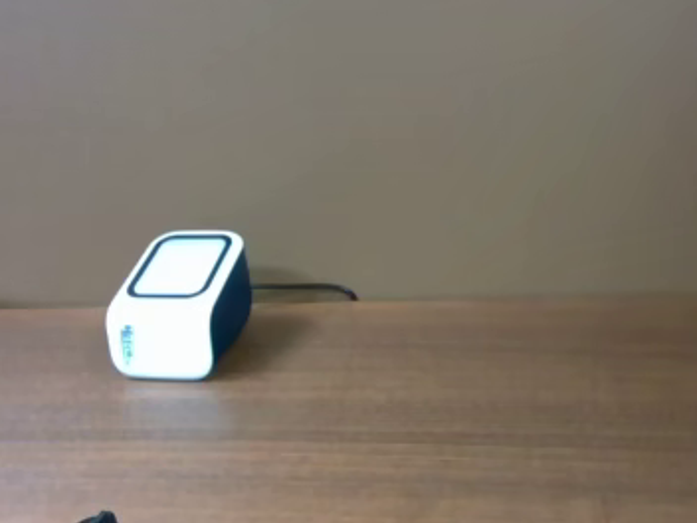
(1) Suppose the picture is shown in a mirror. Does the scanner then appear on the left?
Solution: no
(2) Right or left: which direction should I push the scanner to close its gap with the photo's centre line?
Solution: right
